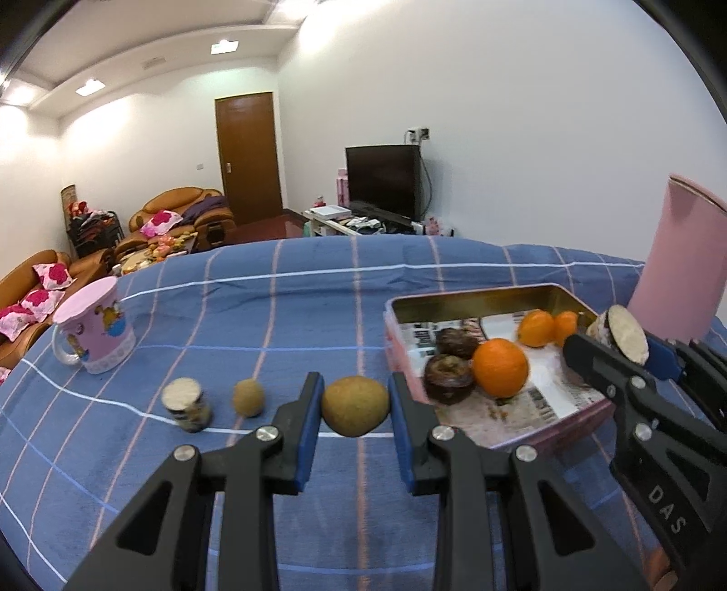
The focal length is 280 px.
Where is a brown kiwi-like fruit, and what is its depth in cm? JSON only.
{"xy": [355, 406], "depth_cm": 10.0}
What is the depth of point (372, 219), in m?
1.79
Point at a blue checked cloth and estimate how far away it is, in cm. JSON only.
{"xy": [295, 309], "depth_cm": 28.4}
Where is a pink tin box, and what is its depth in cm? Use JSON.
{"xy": [481, 306], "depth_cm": 25.1}
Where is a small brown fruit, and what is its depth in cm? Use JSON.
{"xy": [248, 397], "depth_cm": 18.1}
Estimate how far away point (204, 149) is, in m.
3.11
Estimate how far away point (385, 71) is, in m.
1.39
